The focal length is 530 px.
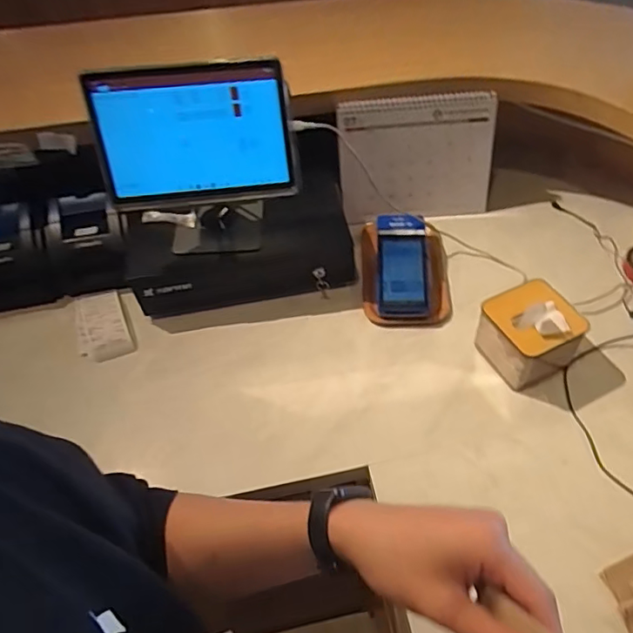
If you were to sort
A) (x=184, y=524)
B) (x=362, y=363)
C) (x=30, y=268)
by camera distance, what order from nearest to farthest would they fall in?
(x=184, y=524), (x=362, y=363), (x=30, y=268)

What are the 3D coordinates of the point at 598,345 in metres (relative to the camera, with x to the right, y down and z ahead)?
(0.424, 0.043, 0.758)

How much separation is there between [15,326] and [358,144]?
0.616 m

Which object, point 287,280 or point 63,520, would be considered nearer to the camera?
point 63,520

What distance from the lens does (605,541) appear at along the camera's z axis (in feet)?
1.865

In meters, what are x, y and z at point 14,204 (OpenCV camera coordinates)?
(-0.467, -0.169, 0.900)

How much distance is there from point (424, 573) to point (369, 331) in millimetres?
553

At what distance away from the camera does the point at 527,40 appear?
110.9cm

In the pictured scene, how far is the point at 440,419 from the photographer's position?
2.305 ft

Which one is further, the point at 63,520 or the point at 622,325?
the point at 622,325

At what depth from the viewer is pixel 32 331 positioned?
0.861 m

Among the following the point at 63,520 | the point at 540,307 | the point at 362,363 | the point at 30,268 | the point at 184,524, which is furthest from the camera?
the point at 30,268

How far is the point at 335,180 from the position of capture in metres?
0.908

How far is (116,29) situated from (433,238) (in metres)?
0.731

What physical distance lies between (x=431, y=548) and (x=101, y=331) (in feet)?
2.177

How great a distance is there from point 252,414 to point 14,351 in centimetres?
39.1

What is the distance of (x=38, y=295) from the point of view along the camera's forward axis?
0.880 m

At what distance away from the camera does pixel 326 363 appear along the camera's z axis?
2.554ft

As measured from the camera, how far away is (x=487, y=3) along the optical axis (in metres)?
1.063

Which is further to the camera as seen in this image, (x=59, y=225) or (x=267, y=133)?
(x=59, y=225)

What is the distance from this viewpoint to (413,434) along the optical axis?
2.260 ft

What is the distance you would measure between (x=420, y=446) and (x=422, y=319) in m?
0.212

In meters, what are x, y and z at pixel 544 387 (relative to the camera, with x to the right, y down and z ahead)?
(0.331, 0.102, 0.731)
